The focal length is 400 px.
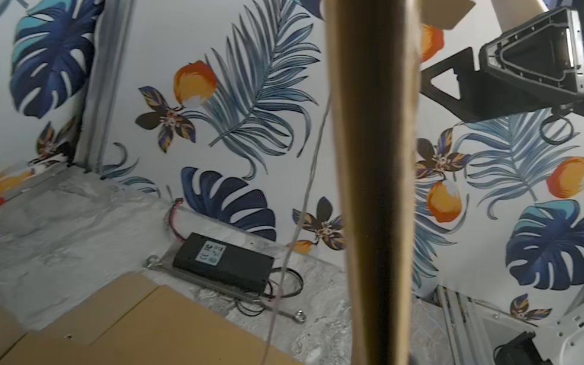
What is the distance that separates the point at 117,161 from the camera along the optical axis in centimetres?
87.9

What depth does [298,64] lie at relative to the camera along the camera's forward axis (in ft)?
2.358

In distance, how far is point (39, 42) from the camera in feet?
2.156

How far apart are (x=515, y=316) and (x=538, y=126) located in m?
0.420

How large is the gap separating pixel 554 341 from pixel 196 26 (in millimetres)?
726

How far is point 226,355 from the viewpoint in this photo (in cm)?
55.9

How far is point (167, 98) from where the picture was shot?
80.3 cm

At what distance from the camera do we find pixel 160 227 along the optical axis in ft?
2.417

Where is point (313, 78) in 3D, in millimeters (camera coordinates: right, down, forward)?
(43, -178, 722)

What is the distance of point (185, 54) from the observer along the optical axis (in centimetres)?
76.2

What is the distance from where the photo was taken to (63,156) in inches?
33.31

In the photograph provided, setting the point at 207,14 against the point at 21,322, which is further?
the point at 207,14

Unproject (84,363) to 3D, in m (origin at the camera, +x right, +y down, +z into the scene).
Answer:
(-0.210, 0.179, 0.510)

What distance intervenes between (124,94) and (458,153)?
0.626m

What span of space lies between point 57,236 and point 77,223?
36 millimetres

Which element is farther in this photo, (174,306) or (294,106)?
(294,106)

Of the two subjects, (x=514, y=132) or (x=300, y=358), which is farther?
(x=514, y=132)

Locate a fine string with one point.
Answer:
(297, 227)
